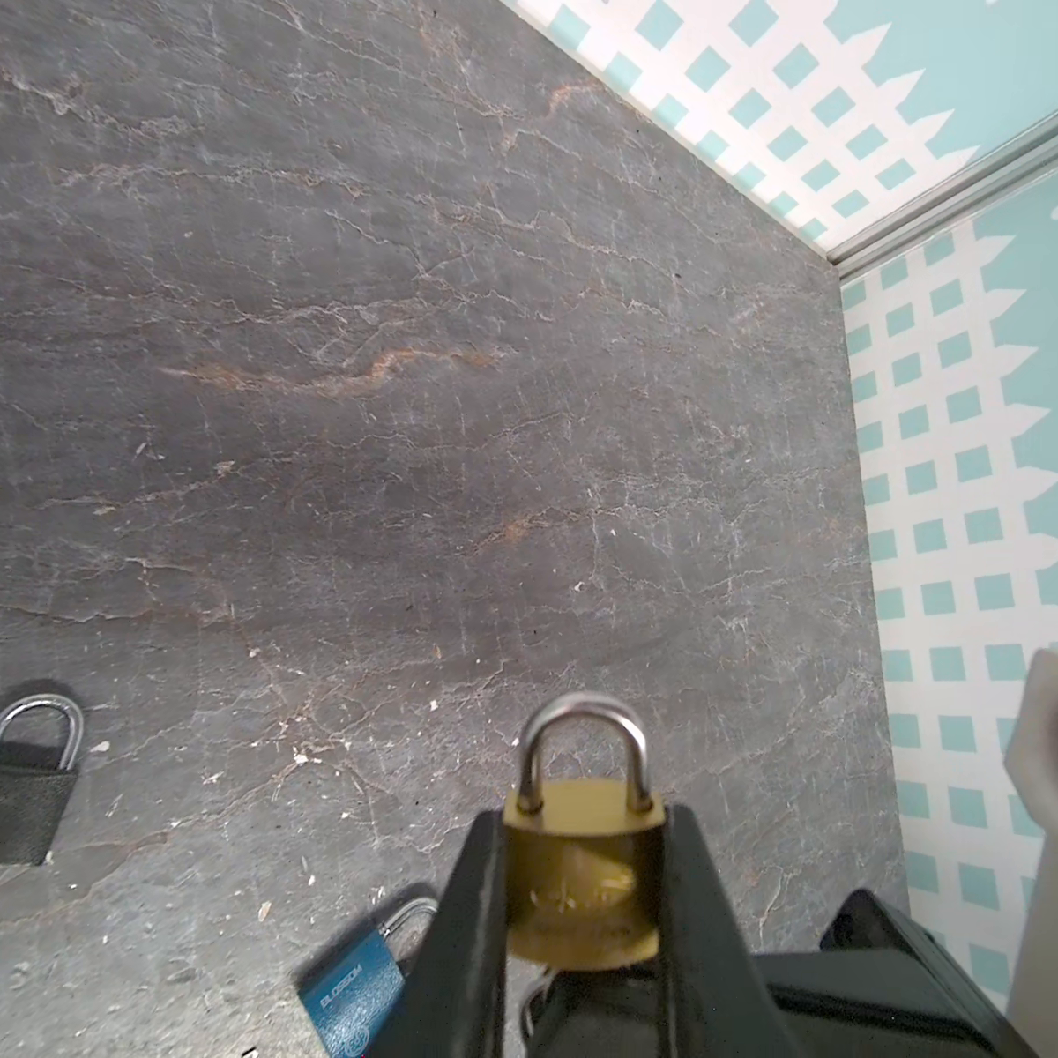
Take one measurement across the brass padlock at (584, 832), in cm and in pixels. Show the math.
Actual size ~ 2.2 cm
Endpoints: (506, 832), (661, 832)
Size in the image = 661 - 506 = 155 px
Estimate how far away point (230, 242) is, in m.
0.288
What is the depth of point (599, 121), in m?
0.482
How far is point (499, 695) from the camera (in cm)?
32.5
